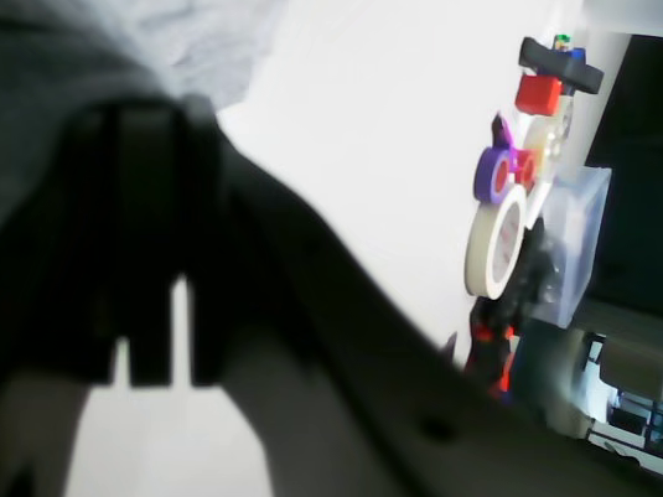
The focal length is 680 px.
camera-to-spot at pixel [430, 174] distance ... 56 cm
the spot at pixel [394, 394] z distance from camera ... 7 cm
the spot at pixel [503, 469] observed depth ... 6 cm
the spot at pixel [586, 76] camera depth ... 76 cm
